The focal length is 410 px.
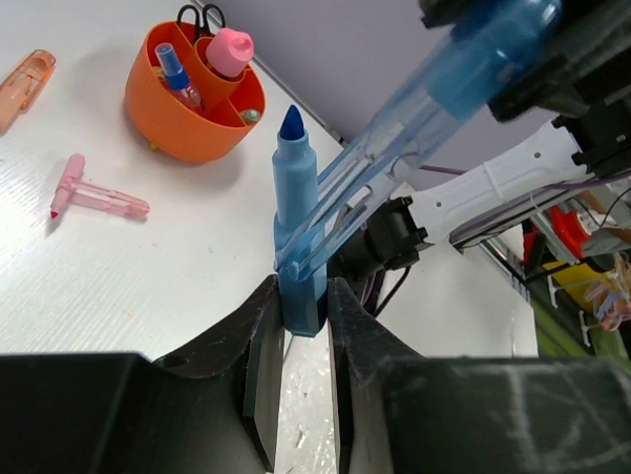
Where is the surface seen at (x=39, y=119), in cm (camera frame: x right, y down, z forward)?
(-27.8, -11.9, 41.6)

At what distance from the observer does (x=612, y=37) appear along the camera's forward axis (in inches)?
2.25

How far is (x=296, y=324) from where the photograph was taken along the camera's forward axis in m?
0.129

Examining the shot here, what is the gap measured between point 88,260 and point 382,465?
0.420 m

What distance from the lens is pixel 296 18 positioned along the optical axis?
0.696 meters

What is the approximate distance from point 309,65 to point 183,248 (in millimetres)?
452

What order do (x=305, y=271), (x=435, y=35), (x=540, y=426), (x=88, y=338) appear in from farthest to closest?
1. (x=435, y=35)
2. (x=88, y=338)
3. (x=305, y=271)
4. (x=540, y=426)

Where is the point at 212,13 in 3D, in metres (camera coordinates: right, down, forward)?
(-0.173, -0.377, 0.693)

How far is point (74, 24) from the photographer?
49.3cm

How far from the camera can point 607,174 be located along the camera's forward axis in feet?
1.366

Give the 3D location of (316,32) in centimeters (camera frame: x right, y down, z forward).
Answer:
(0.2, -35.0, 70.2)

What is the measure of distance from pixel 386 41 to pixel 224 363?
714 millimetres

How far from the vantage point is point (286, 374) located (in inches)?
3.64

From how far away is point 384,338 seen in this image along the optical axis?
0.279ft

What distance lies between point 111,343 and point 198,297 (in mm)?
99

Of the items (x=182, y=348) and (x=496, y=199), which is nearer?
(x=182, y=348)

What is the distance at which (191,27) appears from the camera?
1.573 feet

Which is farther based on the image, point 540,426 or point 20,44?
point 20,44

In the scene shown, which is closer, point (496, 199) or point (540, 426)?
point (540, 426)

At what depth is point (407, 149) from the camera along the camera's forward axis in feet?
0.274

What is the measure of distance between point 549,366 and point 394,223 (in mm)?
491

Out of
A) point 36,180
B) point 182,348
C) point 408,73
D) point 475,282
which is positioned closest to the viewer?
point 182,348

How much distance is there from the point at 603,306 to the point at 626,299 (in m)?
0.177
